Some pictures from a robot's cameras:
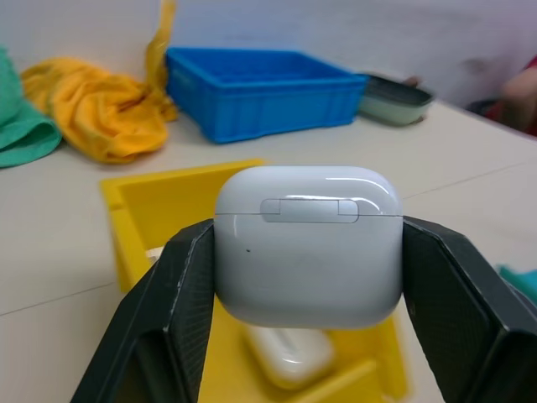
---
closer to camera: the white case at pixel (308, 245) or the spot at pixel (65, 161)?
The white case at pixel (308, 245).
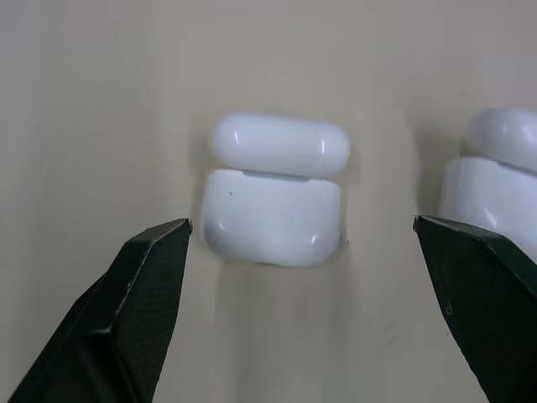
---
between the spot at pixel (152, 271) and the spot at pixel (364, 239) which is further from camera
The spot at pixel (364, 239).
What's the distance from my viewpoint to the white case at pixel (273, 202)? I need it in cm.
11.9 centimetres.
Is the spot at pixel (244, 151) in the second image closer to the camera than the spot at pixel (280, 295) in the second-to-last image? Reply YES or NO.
NO.
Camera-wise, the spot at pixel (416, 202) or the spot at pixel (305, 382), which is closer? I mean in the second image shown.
The spot at pixel (305, 382).
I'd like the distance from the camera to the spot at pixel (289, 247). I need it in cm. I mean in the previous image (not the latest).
8.6 centimetres.
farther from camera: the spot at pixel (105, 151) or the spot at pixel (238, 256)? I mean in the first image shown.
The spot at pixel (105, 151).
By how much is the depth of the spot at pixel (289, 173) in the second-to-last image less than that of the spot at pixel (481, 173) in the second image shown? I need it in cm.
4.7 centimetres.
